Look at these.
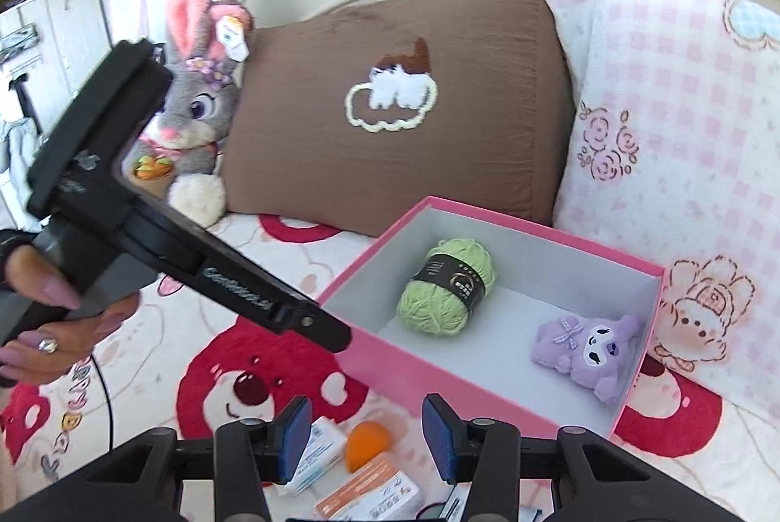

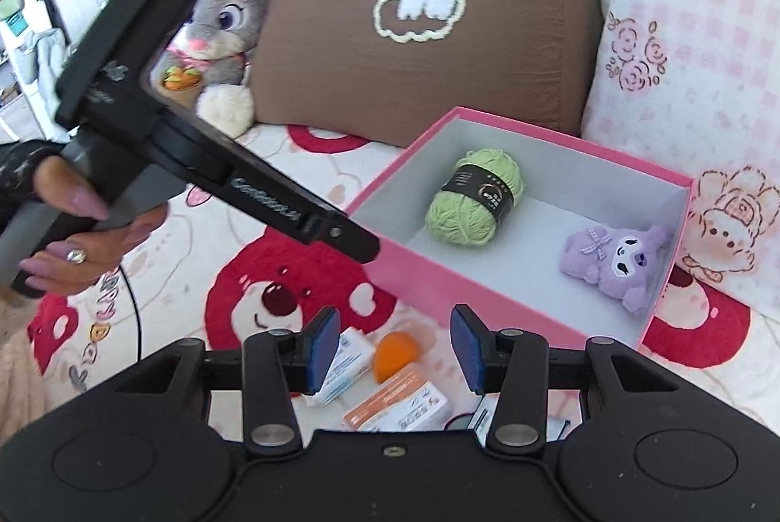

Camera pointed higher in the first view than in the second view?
Yes
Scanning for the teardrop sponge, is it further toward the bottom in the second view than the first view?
No
